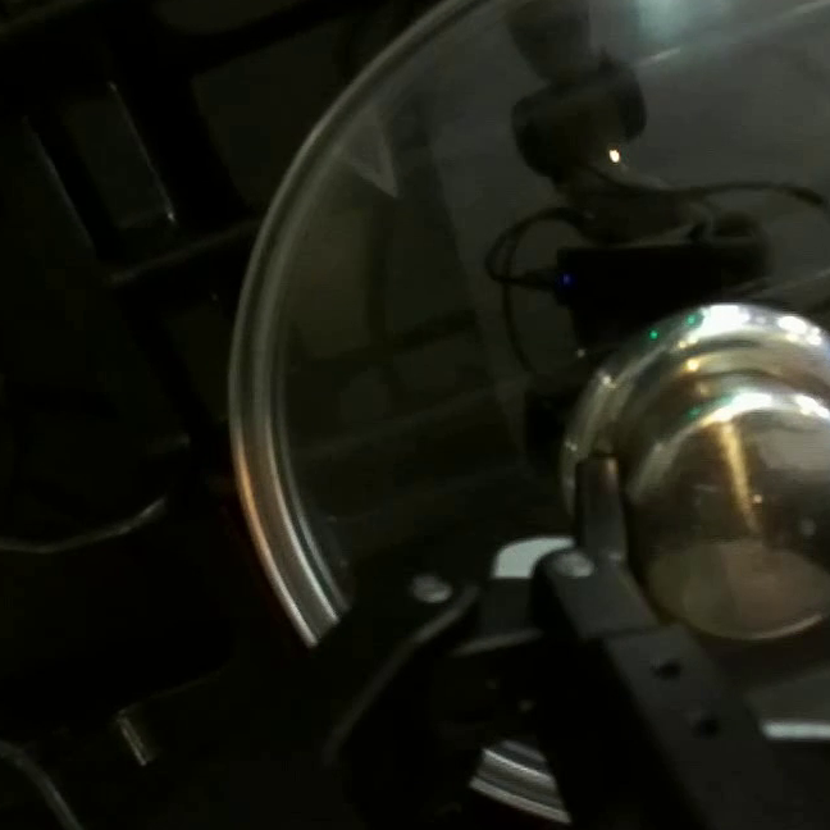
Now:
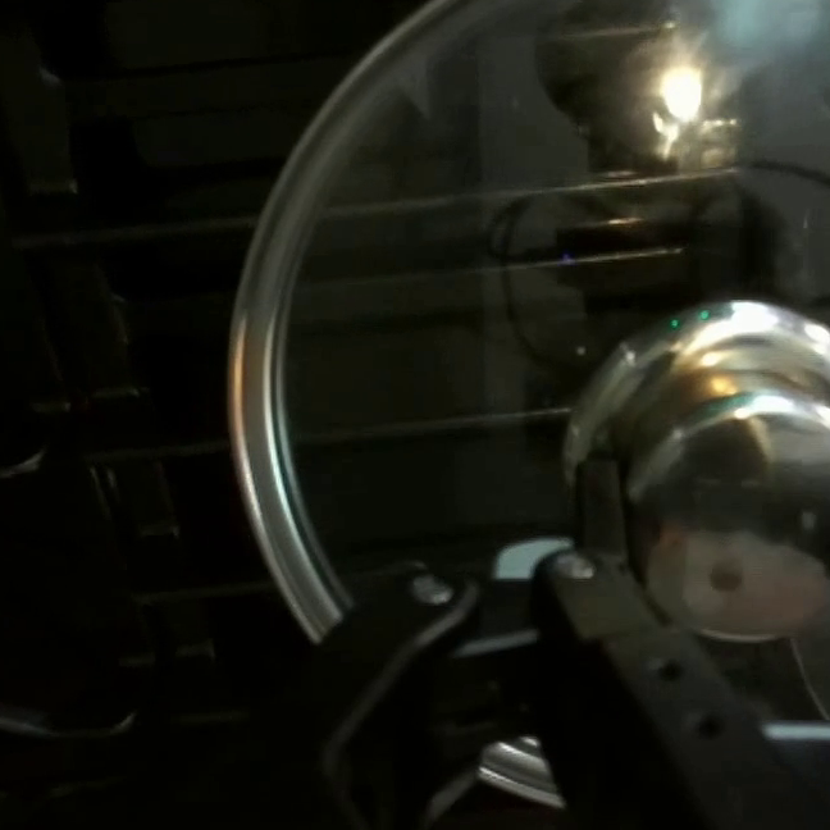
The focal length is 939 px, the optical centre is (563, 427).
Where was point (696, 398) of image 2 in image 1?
moved
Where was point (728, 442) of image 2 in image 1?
moved
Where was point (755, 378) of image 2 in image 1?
moved
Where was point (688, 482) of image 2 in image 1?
moved
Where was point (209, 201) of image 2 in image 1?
hidden
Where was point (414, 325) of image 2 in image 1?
moved
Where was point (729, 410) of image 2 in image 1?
moved
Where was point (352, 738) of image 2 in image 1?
on the gripper
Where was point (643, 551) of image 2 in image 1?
moved
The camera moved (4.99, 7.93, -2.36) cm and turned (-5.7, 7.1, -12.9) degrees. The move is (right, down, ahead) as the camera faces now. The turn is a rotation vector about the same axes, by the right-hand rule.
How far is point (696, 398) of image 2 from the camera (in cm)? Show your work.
Match in image 1: it moved, so can't triangulate
Depth by eye ~ 15.2 cm
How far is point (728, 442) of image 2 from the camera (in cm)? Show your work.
Match in image 1: it moved, so can't triangulate
Depth by eye ~ 14.7 cm
